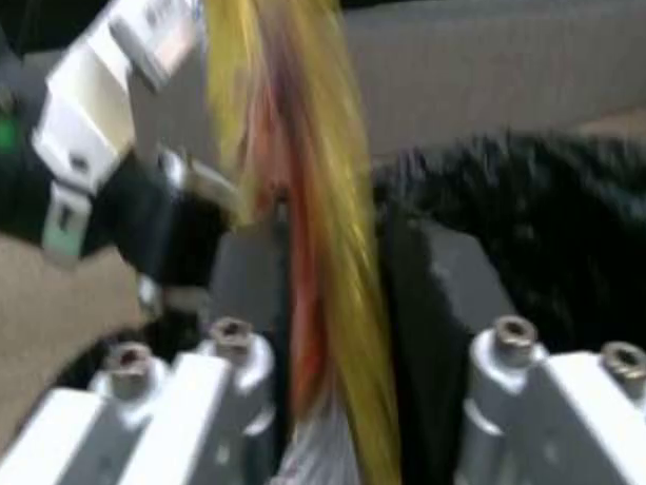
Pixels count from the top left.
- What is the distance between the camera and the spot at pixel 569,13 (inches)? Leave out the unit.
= 30.6
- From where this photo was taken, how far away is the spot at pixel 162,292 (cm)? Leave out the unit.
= 18.1
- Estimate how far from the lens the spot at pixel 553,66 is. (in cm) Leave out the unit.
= 81.5
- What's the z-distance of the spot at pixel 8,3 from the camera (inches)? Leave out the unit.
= 20.5
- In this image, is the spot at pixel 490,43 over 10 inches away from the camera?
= yes
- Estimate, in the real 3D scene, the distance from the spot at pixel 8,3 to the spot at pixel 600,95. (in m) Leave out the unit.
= 0.882
